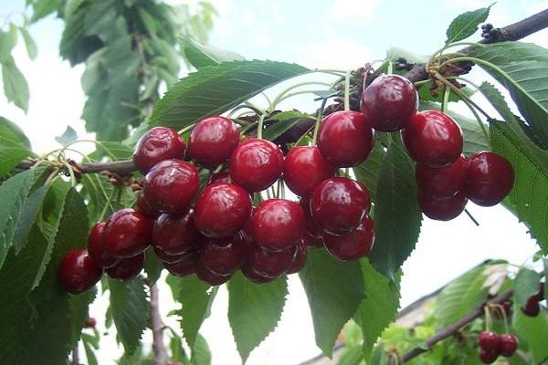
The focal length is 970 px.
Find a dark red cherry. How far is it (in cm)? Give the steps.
Location: (433, 139)
Edges: (407, 125), (460, 153)
Apparent size = √((460 − 407)² + (153 − 125)²) = 60 px
Real size ≈ 2.5 cm
Depth = focal length × real size / apparent size = 970 × 2.5 / 60 = 40.4 cm
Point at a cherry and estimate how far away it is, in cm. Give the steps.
Location: (345, 138)
Edges: (332, 165), (356, 111)
Apparent size = √((356 − 332)² + (165 − 111)²) = 59 px
Real size ≈ 2.4 cm
Depth = focal length × real size / apparent size = 970 × 2.4 / 59 = 39.5 cm
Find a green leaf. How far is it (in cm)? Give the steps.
Location: (219, 89)
Edges: (150, 120), (300, 66)
Apparent size = √((300 − 150)² + (120 − 66)²) = 159 px
Real size ≈ 7.7 cm
Depth = focal length × real size / apparent size = 970 × 7.7 / 159 = 47.0 cm
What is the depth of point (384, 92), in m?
0.389
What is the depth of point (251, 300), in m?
0.525
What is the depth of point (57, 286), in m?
0.475
